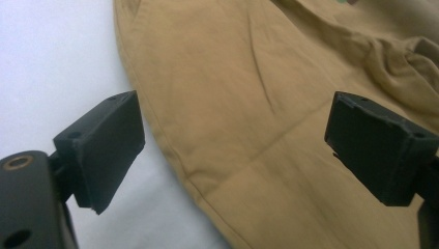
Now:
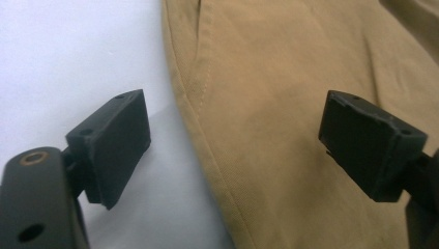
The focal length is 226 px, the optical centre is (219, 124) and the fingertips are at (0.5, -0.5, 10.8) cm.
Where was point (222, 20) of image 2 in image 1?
[155, 10]
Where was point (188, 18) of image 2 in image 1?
[130, 8]
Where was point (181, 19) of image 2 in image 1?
[123, 8]
